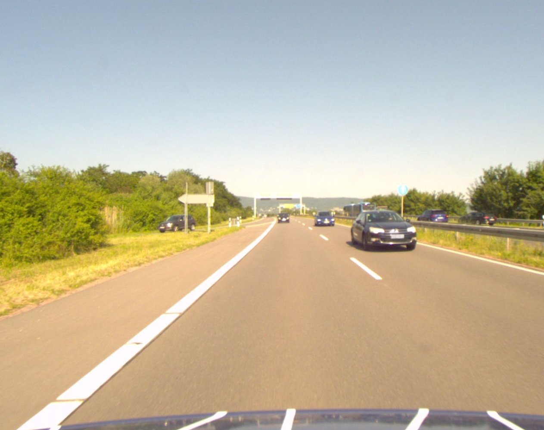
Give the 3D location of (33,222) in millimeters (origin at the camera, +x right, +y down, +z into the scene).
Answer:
(-8960, 270, 15378)

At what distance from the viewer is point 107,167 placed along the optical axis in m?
75.4

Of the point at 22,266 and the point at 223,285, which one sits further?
the point at 22,266

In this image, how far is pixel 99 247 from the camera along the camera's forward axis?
735 inches

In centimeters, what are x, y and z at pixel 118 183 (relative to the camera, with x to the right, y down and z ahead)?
(-2823, -576, 7457)

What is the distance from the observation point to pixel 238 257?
14.4 m

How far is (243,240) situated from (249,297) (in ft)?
50.2

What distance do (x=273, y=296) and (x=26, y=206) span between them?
12.3 meters

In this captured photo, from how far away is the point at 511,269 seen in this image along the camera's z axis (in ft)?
31.6

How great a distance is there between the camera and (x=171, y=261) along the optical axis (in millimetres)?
14054

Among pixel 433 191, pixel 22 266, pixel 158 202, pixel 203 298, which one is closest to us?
pixel 203 298

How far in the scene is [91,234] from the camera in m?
17.2

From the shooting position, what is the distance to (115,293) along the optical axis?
8632 mm

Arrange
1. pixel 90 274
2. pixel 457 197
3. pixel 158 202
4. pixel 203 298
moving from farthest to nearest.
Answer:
pixel 457 197
pixel 158 202
pixel 90 274
pixel 203 298

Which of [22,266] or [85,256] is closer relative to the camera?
[22,266]

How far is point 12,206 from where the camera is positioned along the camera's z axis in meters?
15.1

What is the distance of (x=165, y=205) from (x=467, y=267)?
40.6 m

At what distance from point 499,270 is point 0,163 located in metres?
72.9

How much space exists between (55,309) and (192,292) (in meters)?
2.51

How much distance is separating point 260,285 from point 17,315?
452 centimetres

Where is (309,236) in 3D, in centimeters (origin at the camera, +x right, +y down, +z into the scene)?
(236, 133, 2365)

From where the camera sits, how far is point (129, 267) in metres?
12.4

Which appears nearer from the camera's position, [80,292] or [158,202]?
[80,292]
